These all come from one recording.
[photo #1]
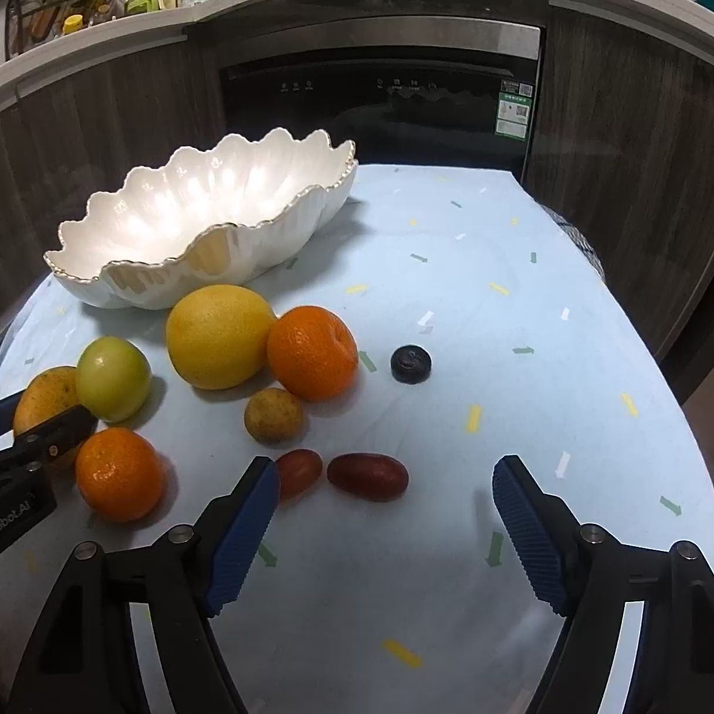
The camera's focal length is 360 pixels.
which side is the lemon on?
Left.
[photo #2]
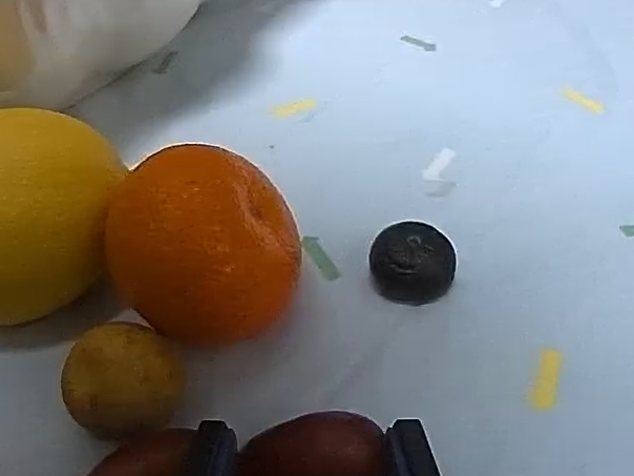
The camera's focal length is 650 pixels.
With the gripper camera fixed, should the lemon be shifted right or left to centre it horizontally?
Right.
